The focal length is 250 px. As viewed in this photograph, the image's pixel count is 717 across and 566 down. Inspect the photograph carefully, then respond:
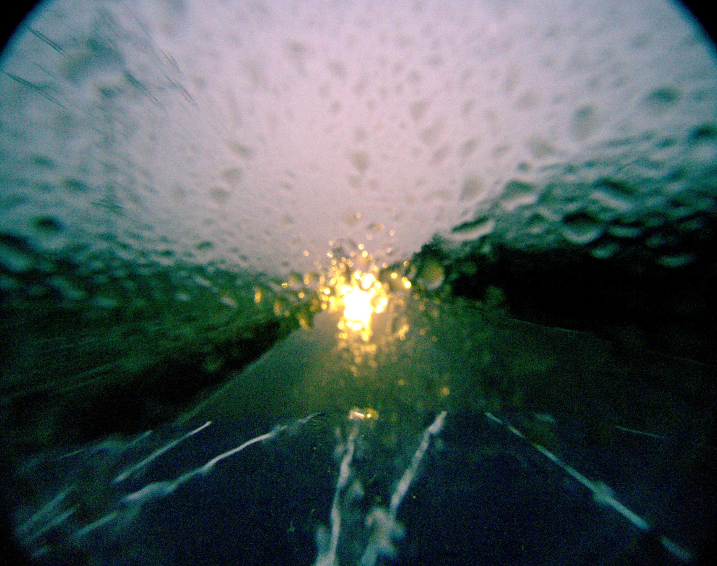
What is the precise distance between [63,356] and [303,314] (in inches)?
423

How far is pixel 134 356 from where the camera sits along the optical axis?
10.4 m

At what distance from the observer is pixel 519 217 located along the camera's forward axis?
1697 cm

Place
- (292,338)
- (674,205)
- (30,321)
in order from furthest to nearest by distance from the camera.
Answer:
1. (30,321)
2. (674,205)
3. (292,338)

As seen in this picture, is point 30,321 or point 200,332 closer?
point 200,332

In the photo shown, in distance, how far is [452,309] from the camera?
14.2 m

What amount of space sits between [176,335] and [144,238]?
16.4 meters

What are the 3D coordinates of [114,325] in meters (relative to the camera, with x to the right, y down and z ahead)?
(-19.49, 3.11, 19.99)

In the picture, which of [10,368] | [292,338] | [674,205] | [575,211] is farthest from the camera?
[575,211]

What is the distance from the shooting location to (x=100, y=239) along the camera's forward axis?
22.3m

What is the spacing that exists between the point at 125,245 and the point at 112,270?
118 inches

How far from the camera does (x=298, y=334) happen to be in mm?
8717

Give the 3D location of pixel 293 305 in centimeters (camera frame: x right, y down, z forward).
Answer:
(-835, 247, 3184)

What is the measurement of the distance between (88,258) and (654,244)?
3638cm

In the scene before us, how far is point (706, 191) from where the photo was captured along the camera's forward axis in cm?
715

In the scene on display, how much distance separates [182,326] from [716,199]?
26.2 meters

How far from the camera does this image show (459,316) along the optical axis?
36.7ft

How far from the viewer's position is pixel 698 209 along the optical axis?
7.44m

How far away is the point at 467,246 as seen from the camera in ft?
103

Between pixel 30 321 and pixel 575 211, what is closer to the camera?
pixel 575 211

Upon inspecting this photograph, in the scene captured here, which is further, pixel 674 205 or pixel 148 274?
pixel 148 274

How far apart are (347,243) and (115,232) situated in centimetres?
4838

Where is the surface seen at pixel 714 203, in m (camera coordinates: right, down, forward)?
(9.75, -2.26, 6.93)
